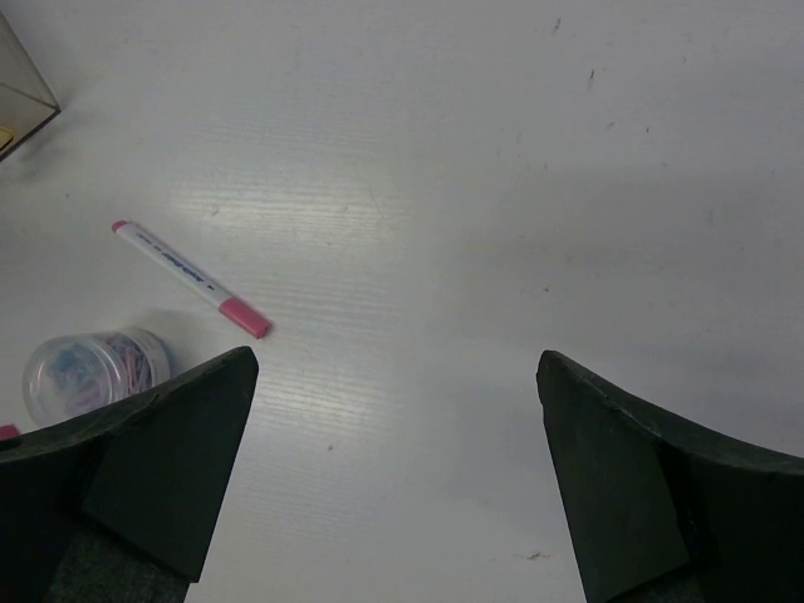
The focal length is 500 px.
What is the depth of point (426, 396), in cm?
30.2
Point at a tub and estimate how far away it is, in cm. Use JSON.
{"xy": [96, 373], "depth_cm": 27.3}
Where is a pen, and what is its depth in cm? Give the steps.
Position in the image: (190, 279)
Endpoints: (118, 221), (268, 334)
Span in pixels = sqrt((268 - 118)^2 + (334 - 221)^2) = 188 px
Real span ≈ 12.7 cm
Distance from the camera = focal length * real span / span in pixels = 500 * 12.7 / 188 = 33.8 cm
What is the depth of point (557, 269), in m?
0.291
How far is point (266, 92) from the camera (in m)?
0.311
